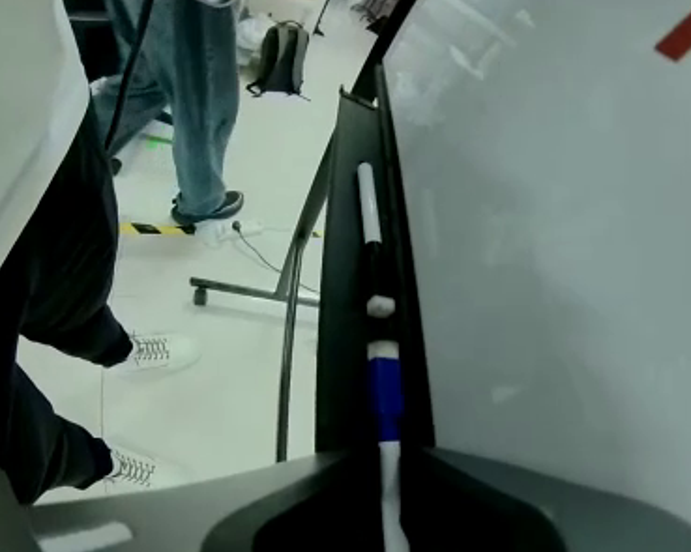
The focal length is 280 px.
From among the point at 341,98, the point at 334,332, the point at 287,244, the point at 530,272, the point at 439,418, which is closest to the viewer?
the point at 530,272

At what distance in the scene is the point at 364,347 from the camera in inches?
5.16

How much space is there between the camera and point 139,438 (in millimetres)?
642

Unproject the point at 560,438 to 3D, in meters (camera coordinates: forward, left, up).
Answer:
(0.053, -0.055, -0.042)

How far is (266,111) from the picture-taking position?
1537 mm

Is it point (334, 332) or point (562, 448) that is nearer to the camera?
point (562, 448)

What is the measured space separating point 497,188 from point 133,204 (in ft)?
4.229

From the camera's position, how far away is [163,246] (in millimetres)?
959

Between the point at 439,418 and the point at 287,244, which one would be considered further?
the point at 287,244

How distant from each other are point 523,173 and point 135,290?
1.078m

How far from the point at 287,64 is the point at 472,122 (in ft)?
6.517

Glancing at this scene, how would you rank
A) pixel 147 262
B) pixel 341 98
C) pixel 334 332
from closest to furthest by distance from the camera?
pixel 334 332 → pixel 341 98 → pixel 147 262

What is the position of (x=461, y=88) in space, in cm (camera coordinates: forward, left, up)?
(13.7, -6.2, 10.8)

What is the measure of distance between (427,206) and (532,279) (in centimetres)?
8.0

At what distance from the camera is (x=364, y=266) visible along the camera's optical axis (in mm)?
149

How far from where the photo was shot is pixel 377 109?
0.256m

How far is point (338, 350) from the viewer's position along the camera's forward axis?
12.7 centimetres

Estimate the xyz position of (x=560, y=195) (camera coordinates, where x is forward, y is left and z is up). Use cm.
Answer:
(7.1, -6.5, 2.7)

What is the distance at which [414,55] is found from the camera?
0.220m

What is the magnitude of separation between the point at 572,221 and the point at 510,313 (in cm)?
3.5

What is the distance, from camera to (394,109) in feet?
0.771

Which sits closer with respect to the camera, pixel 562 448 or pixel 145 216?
pixel 562 448

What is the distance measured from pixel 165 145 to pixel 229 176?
1.214 feet
